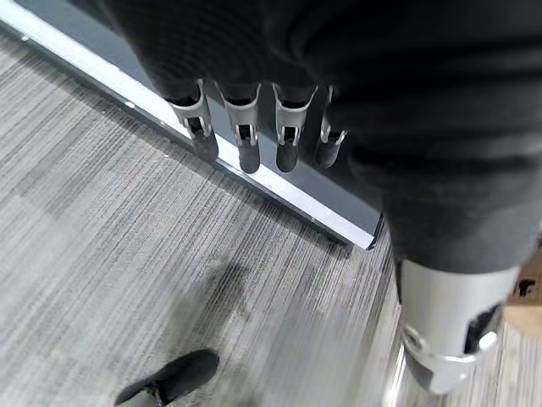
Q: What's the 3D distance the point at 257,243 to the point at 394,105 (centimeters)? A rough figure will do. Leave out the unit.
A: 54
Q: What's the 3D distance the point at 340,270 to the point at 245,114 (centimeters)? A rough figure will do. Leave out the unit.
A: 54
Q: What's the 3D distance the point at 489,263 to the point at 242,296 (centimeters)? A rough figure will do. Leave out the unit.
A: 52
Q: Give me the depth of the point at 242,296. [centimeters] A rough figure will do. Leave out the unit.
A: 55
Q: how much further back is the point at 257,243 compared to the point at 394,105
[centimeters] A rough figure will do. Leave out the unit.
A: 53
Q: What's the distance to the point at 489,263 from the camera position (centimeters)? A rough figure will do. Leave out the unit.
A: 6
